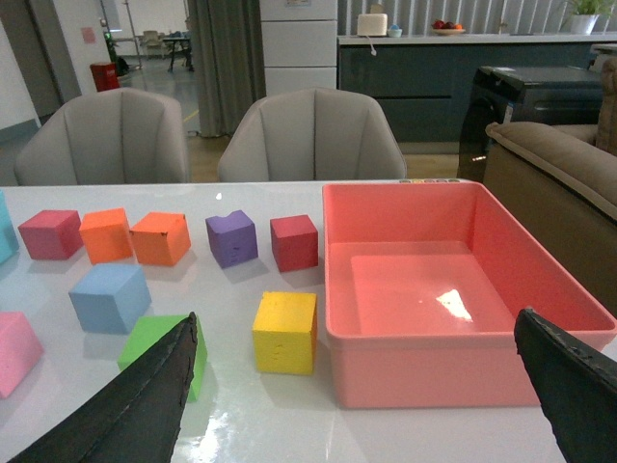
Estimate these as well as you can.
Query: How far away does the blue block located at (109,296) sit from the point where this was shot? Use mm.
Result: 430 mm
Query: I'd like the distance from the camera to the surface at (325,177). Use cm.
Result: 107.0 cm
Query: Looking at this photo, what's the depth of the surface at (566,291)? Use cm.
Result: 37.8 cm
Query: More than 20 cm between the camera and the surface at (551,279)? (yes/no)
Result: yes
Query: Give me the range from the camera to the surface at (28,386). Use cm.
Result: 39.9 cm
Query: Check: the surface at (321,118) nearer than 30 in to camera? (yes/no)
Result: no
